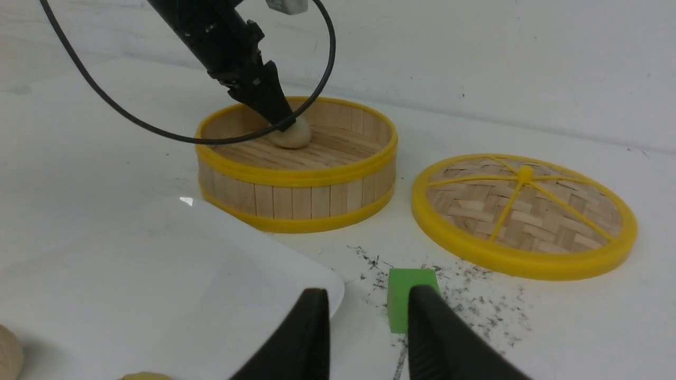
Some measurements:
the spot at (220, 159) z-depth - 17.9 inches.
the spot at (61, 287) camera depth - 15.4 inches.
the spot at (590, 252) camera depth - 16.4 inches.
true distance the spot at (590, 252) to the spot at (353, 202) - 8.5 inches.
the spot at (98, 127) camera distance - 26.7 inches.
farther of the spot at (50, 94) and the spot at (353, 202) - The spot at (50, 94).
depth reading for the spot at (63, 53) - 41.2 inches.
